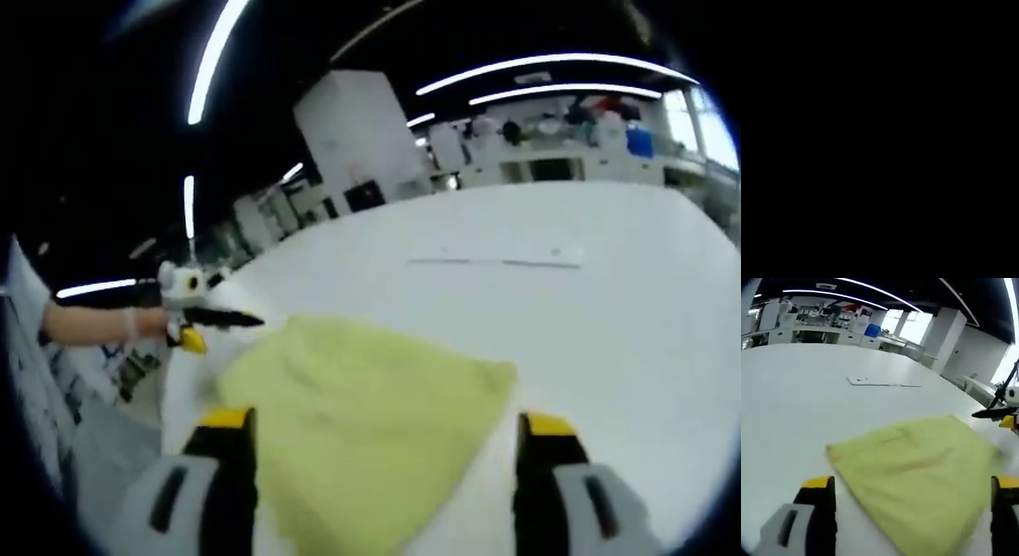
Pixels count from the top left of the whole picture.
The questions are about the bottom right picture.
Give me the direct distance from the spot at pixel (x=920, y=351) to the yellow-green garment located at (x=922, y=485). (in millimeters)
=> 2812 mm or so.
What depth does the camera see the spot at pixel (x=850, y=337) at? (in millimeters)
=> Its depth is about 1955 mm.
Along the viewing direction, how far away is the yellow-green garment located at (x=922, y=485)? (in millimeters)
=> Maybe 165 mm.
